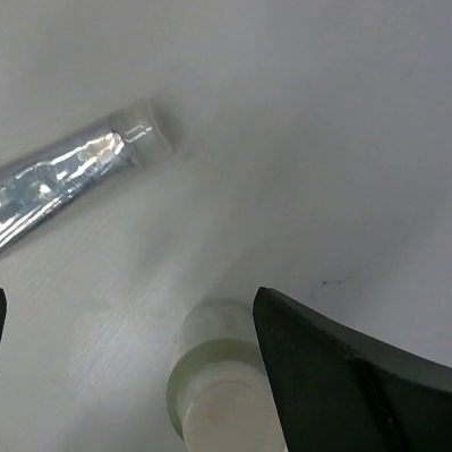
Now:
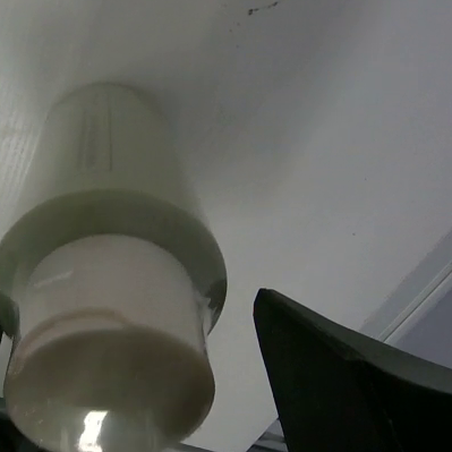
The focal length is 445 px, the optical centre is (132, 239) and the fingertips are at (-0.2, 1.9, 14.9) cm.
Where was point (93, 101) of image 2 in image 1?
[228, 310]
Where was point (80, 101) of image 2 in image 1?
[216, 307]
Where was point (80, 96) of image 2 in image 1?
[216, 305]
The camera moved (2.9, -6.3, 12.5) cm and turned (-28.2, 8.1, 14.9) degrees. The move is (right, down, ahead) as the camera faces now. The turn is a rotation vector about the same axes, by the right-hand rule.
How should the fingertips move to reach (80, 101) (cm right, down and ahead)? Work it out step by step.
In image 1: (216, 307)
Lens distortion: small
With the camera's turn undone = (216, 307) rotated by (28.2, -8.1, -14.9) degrees = (140, 67)
Parallax in x = 140 - 80 = 60 px
Pixels from centre = 140 - 132 = 8 px
Depth = (focal length · move right - pixels from centre · move ahead) / parallax = (445 · 2.9 - 8 · 12.5) / 60 = (1290.5 - 100) / 60 = 1190.5 / 60 = 19.8 cm
Right of the camera = (x - centre x) · depth / focal length = (80 - 132) · 19.8 / 445 = -2.3 cm
Down from the camera = (y - centre y) · depth / focal length = (101 - 239) · 19.8 / 445 = -6.1 cm
From the fingertips = (right, down, depth) - fingertips = (-2.3, -6.1, 19.8) - (-0.2, 1.9, 14.9) = (-2.1, -8.0, 4.9) cm
Would the fingertips close on that exact spot? no
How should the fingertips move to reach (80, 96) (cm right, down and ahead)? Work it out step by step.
In image 1: (216, 305)
Lens distortion: small
With the camera's turn undone = (216, 305) rotated by (28.2, -8.1, -14.9) degrees = (140, 65)
Parallax in x = 140 - 80 = 60 px
Pixels from centre = 140 - 132 = 8 px
Depth = (focal length · move right - pixels from centre · move ahead) / parallax = (445 · 2.9 - 8 · 12.5) / 60 = (1290.5 - 100) / 60 = 1190.5 / 60 = 19.8 cm
Right of the camera = (x - centre x) · depth / focal length = (80 - 132) · 19.8 / 445 = -2.3 cm
Down from the camera = (y - centre y) · depth / focal length = (96 - 239) · 19.8 / 445 = -6.4 cm
From the fingertips = (right, down, depth) - fingertips = (-2.3, -6.4, 19.8) - (-0.2, 1.9, 14.9) = (-2.1, -8.3, 4.9) cm
Would the fingertips close on that exact spot? no
